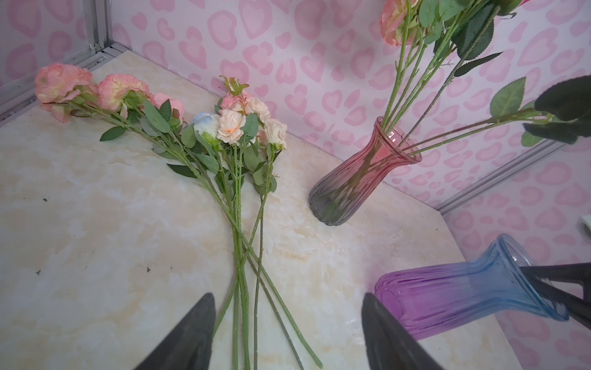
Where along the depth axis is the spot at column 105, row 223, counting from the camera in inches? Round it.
10
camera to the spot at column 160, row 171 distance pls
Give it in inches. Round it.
13
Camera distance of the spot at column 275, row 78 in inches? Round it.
21
